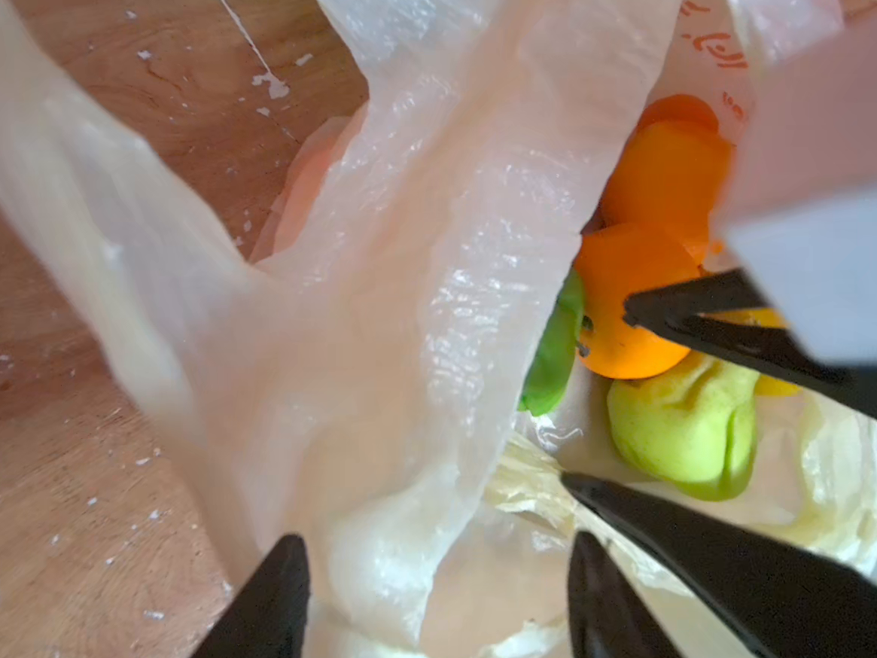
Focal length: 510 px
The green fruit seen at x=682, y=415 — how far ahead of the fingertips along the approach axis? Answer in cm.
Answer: 12.0cm
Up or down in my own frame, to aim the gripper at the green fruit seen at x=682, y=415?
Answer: down
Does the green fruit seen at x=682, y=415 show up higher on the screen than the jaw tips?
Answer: yes
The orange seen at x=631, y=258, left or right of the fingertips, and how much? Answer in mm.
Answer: right: 93mm
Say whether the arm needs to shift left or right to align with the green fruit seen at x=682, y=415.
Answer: right
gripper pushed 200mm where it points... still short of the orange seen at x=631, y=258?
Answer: no
